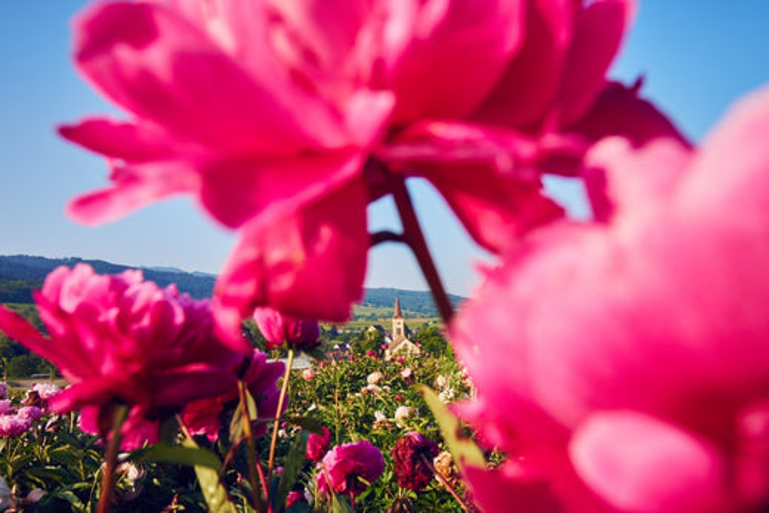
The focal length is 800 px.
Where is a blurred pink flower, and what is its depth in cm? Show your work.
Location: (256, 386)
Opposite edges: (188, 429), (284, 368)
Apparent span = √((284 − 188)² + (429 − 368)²) = 114 px
Actual span ≈ 7.0 cm
Depth = focal length × actual span ÷ apparent span = 800 × 7.0 ÷ 114 = 49.1 cm
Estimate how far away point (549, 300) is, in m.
0.433
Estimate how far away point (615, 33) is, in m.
0.444
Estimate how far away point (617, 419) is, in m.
0.433
